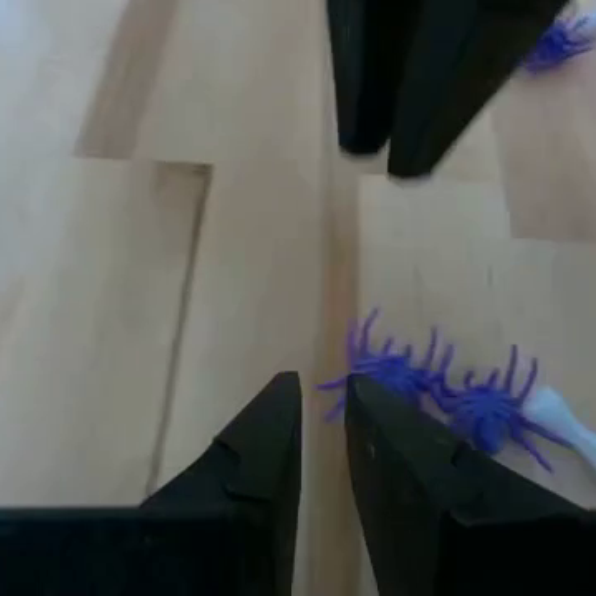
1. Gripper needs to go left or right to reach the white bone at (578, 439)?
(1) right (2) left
(1)
